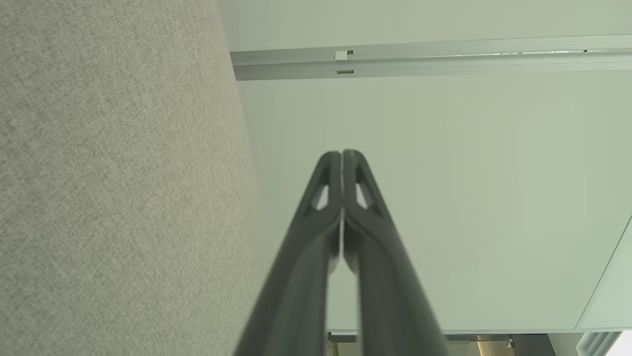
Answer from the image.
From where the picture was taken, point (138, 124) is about 0.236 m away.
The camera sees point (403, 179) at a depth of 0.912 m.
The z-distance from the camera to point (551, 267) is 1.055 m.
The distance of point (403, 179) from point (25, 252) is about 0.824 m.
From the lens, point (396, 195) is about 0.946 m away.
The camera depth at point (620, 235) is 0.955 m.
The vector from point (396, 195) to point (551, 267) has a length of 0.532 m.
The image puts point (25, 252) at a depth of 0.165 m.
